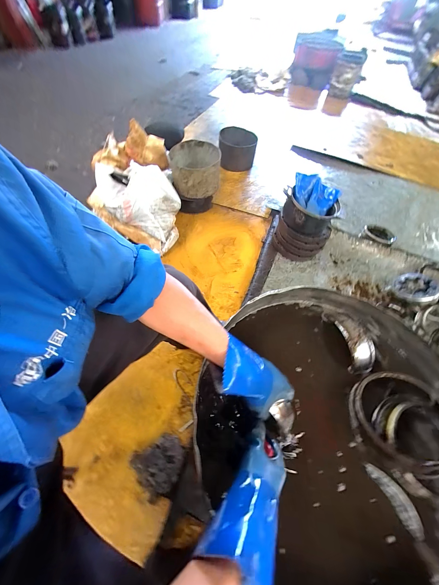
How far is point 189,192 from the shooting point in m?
1.09

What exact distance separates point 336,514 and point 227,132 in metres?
1.62

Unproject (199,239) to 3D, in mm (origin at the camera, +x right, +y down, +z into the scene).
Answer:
(-113, -294, 1156)

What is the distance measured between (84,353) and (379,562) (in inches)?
23.07

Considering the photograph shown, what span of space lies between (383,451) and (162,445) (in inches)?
23.15

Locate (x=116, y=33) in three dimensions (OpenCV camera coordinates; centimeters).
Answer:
(-88.8, -222.4, 171.9)

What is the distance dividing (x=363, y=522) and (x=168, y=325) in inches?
19.19

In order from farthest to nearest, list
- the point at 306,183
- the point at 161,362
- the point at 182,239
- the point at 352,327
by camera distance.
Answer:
1. the point at 182,239
2. the point at 306,183
3. the point at 161,362
4. the point at 352,327

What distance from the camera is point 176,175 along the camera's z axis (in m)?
1.05

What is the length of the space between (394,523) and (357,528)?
7.0 cm

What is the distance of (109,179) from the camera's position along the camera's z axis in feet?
3.13

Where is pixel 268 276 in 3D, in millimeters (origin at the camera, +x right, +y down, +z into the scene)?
(232, -82, 1034)

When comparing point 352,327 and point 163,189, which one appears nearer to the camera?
point 352,327

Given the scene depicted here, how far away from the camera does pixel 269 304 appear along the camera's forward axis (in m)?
0.61

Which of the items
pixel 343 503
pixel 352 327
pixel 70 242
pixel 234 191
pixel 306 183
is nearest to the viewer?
pixel 70 242

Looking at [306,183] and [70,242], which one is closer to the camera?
[70,242]

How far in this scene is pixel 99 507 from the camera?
24.93 inches

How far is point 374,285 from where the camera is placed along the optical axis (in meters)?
1.07

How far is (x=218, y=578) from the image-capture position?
252 millimetres

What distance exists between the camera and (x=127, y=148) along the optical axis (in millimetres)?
992

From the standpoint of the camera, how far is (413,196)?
1.38m

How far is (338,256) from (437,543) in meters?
0.97

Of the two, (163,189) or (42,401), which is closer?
(42,401)
